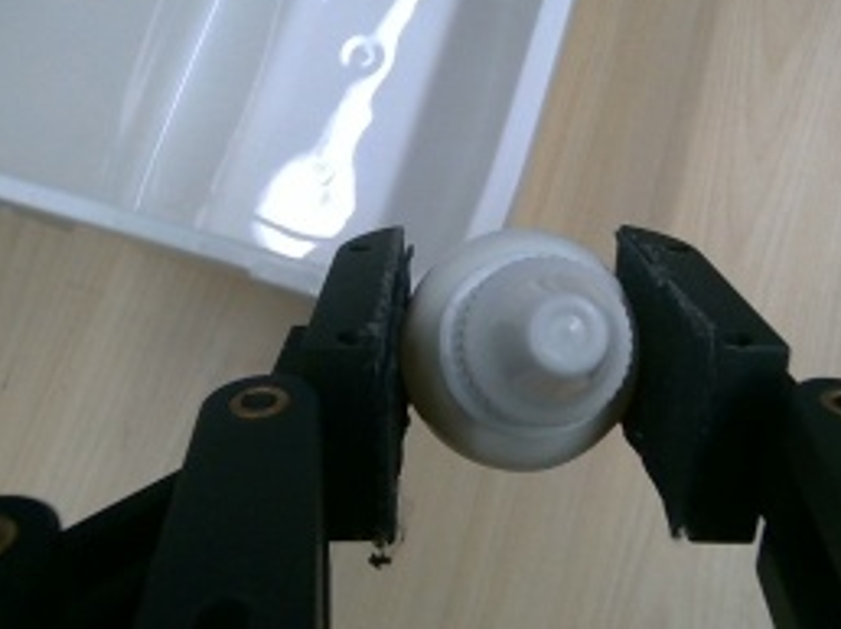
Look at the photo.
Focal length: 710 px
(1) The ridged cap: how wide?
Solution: 0.028 metres
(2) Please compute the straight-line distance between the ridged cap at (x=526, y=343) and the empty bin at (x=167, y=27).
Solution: 0.295 metres
